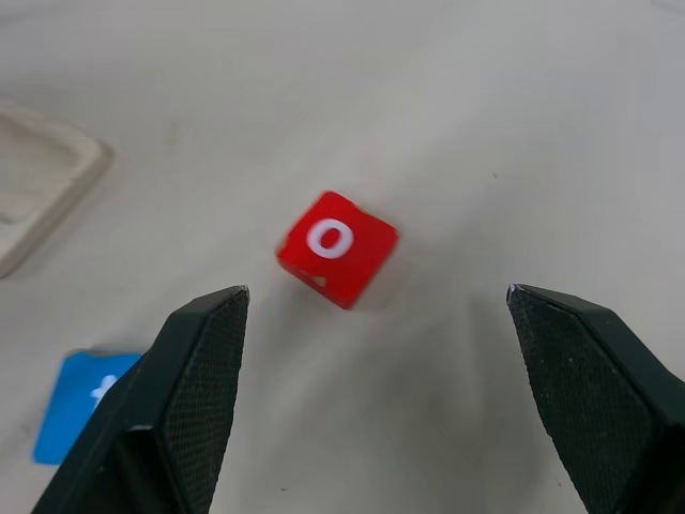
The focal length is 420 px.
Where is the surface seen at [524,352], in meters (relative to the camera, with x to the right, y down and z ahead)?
(0.042, 0.021, 0.095)

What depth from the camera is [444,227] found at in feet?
0.494

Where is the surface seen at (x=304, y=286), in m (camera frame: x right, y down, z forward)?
(-0.011, 0.010, 0.141)

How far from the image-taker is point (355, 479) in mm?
112

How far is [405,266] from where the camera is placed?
145 millimetres

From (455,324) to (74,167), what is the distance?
0.151m

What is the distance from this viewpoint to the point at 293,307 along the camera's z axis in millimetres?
138

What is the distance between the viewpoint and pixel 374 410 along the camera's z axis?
123 mm

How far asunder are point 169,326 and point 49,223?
0.110m

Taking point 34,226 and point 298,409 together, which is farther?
point 34,226

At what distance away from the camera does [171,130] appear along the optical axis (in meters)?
0.170

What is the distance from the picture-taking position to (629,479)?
6.2 centimetres

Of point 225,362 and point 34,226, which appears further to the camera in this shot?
point 34,226

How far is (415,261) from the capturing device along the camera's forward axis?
0.145 meters

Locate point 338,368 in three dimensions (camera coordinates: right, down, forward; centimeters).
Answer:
(0.0, 3.4, 12.9)

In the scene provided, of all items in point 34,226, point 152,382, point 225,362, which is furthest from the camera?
point 34,226

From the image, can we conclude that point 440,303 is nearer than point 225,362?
No

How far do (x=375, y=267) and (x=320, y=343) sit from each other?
3.0cm

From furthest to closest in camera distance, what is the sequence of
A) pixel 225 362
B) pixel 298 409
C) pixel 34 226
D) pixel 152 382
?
pixel 34 226 → pixel 298 409 → pixel 225 362 → pixel 152 382

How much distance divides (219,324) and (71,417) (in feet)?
0.231

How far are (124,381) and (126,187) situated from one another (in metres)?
0.117

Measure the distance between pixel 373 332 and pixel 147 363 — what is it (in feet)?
0.266

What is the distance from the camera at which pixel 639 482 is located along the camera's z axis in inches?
2.41
